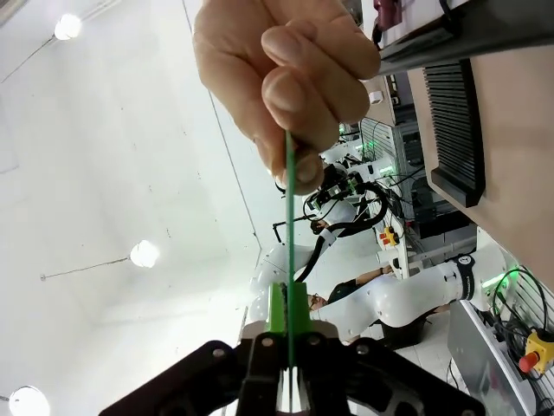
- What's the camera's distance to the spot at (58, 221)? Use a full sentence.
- From the lens, the spot at (58, 221) is about 435.7 centimetres away.
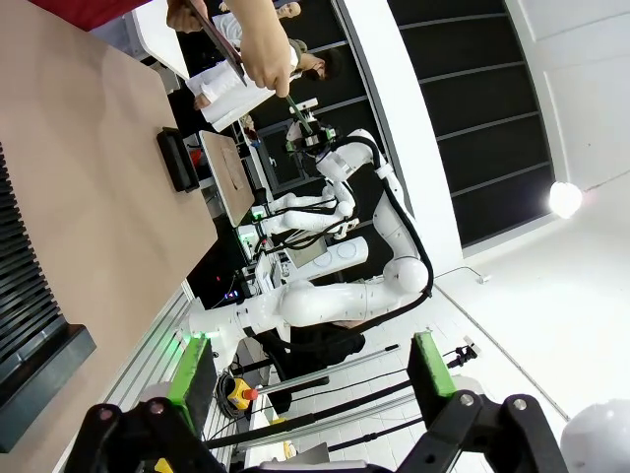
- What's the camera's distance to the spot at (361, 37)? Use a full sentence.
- From the lens, the spot at (361, 37) is about 423.1 centimetres away.
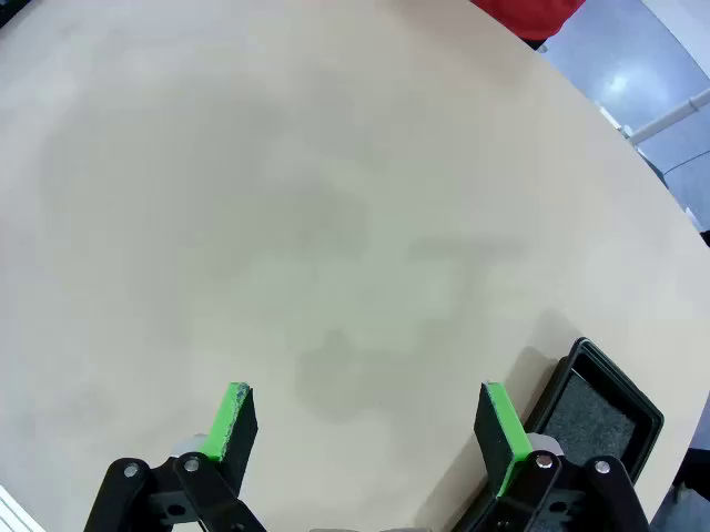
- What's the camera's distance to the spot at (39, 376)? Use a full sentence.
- From the lens, the spot at (39, 376) is about 21.2 centimetres away.
